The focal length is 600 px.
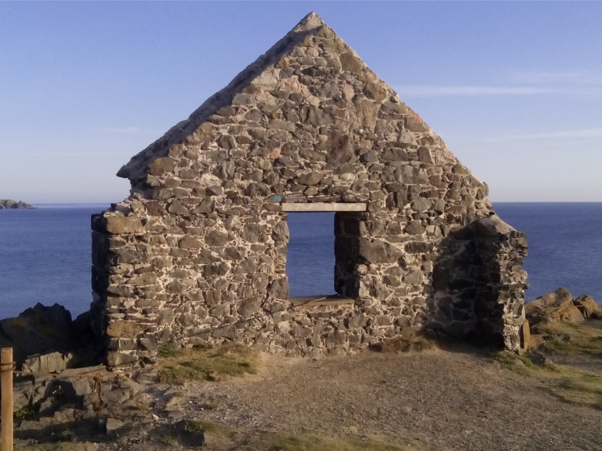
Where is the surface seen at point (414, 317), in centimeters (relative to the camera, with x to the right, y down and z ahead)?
(184, 149, 975)

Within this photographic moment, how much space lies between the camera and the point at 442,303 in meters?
9.92

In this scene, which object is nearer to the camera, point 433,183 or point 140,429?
point 140,429

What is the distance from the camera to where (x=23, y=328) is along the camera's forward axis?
8581mm

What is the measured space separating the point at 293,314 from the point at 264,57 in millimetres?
4043

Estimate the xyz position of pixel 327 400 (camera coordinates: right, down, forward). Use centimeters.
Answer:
(32, 210, 719)

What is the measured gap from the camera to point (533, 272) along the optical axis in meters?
38.9

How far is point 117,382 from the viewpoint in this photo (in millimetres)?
7006

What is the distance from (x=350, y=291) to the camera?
9.49 meters

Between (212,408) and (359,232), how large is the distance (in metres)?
3.86

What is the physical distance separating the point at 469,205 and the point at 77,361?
258 inches

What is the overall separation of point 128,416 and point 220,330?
7.90 ft

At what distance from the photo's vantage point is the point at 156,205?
8.00 m

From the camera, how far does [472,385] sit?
8.11 m

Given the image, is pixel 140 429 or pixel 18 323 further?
pixel 18 323

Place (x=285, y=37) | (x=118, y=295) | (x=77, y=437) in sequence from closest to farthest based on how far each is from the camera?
1. (x=77, y=437)
2. (x=118, y=295)
3. (x=285, y=37)

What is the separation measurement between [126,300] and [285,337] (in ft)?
7.95

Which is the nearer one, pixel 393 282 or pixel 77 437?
pixel 77 437

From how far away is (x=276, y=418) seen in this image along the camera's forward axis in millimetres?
6413

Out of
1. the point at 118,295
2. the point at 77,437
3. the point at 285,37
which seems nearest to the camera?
the point at 77,437

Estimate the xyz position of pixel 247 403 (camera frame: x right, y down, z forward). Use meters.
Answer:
(-0.61, 2.02, 6.76)

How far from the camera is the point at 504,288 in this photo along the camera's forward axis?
952 cm

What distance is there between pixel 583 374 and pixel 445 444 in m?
4.08
